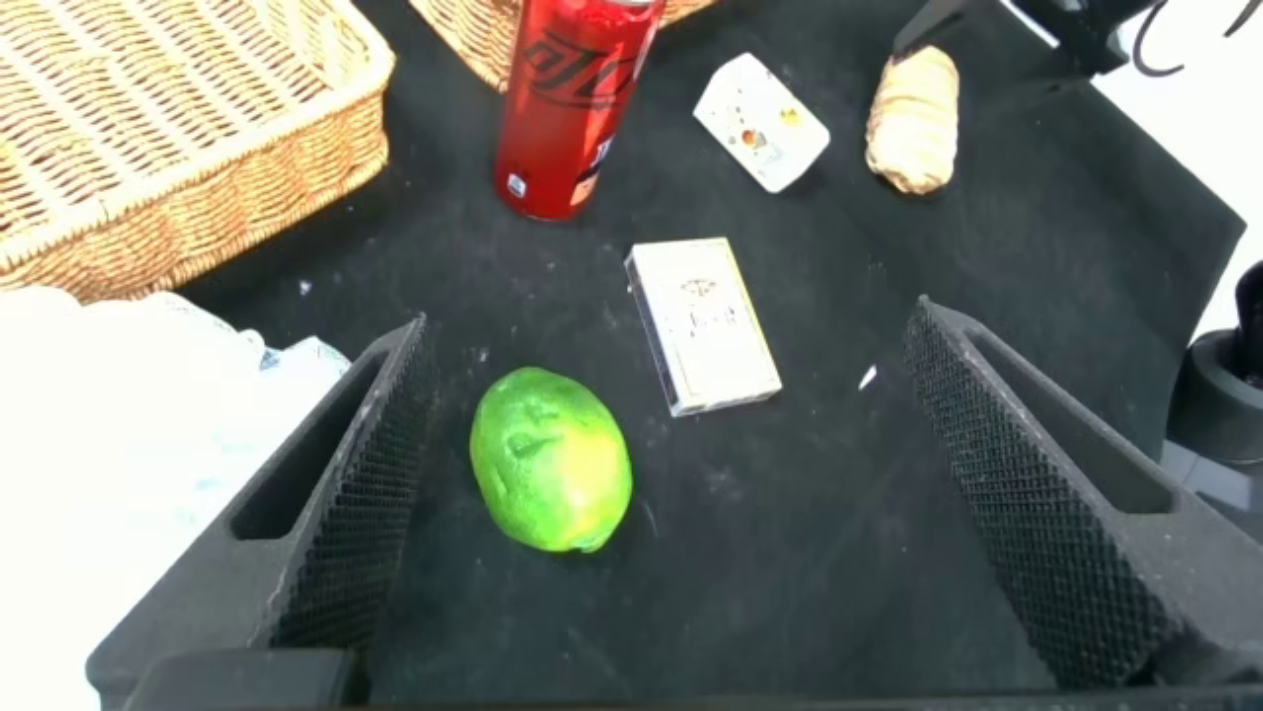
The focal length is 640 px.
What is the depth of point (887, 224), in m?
0.456
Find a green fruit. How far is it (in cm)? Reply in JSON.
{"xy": [545, 441], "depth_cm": 25.2}
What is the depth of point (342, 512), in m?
0.083
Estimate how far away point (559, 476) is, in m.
0.248
